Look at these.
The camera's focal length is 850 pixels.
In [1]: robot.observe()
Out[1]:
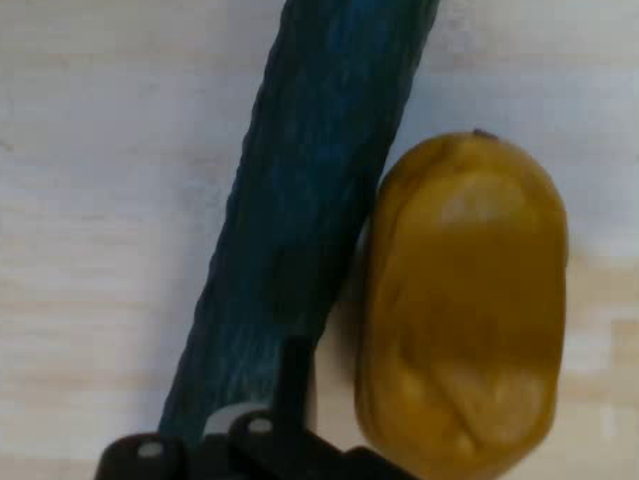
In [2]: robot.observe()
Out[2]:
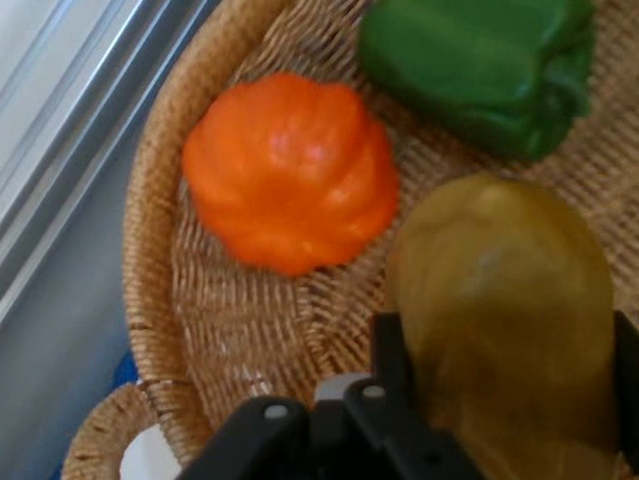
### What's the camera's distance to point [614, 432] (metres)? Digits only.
0.158

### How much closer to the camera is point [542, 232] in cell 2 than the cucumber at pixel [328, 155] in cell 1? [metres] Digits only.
0.059

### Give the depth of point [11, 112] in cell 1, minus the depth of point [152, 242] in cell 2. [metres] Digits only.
-0.061

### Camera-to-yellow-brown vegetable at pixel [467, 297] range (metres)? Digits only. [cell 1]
0.202

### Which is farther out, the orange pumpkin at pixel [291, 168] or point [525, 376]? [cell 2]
orange pumpkin at pixel [291, 168]

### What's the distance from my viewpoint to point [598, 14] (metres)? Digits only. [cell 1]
0.248

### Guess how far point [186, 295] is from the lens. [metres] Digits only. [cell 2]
0.344

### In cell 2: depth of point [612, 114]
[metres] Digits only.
0.339

